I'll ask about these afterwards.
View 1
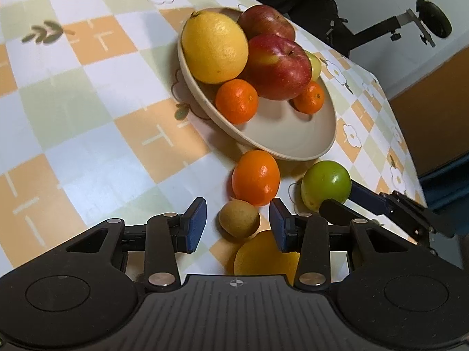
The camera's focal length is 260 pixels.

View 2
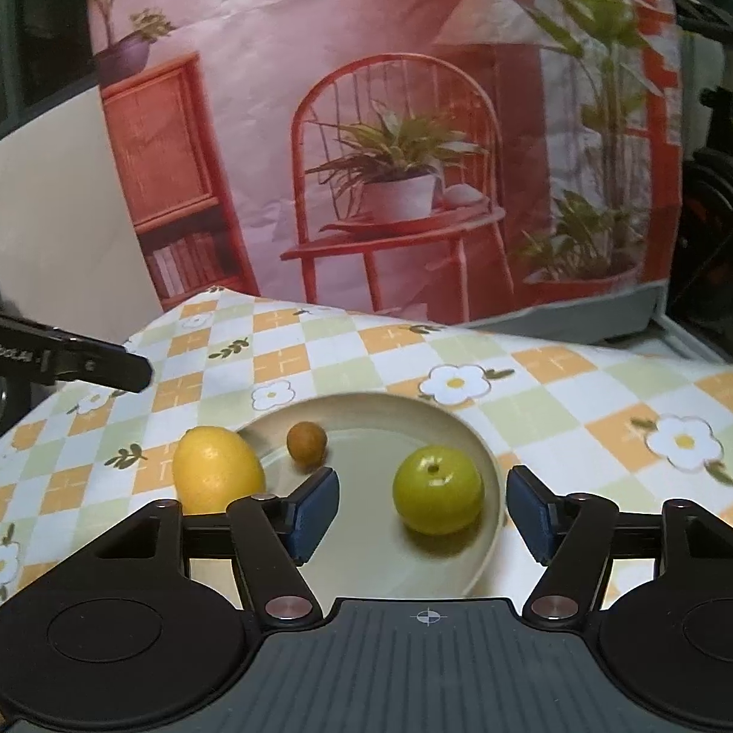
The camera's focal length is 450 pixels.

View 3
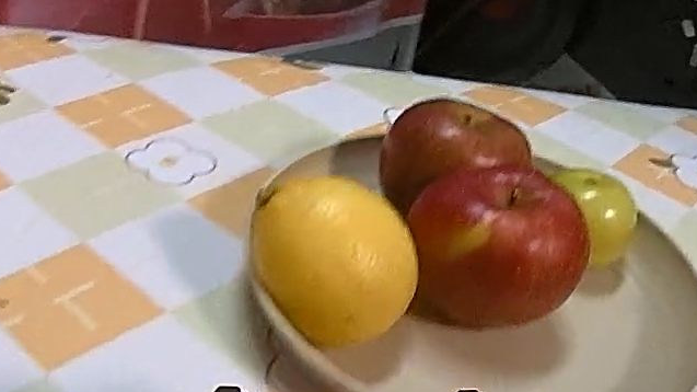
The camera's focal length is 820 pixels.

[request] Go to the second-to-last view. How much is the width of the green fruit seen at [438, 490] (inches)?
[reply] 2 inches
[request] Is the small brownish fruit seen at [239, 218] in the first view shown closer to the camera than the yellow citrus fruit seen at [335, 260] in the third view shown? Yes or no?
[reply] yes
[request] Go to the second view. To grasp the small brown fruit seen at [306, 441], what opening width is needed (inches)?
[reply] 1 inch
